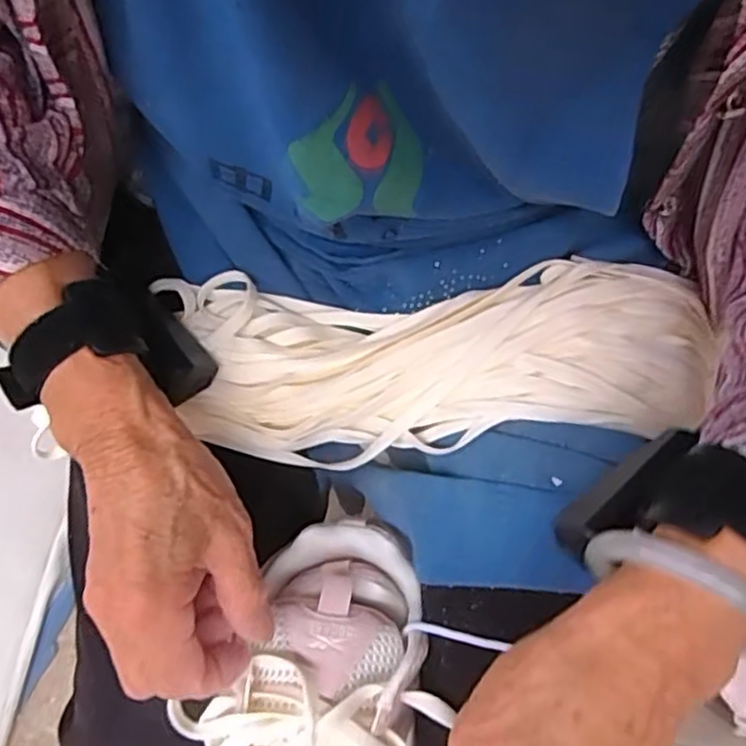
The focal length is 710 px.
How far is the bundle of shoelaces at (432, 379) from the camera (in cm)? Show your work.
Endpoints: (181, 405), (715, 383)
True size ≈ 28.3 cm
Size in the image = sqrt((715 - 181)^2 + (405 - 383)^2) = 534 px
Distance = focal length * true size / size in the image = 710 * 28.3 / 534 = 37.6 cm
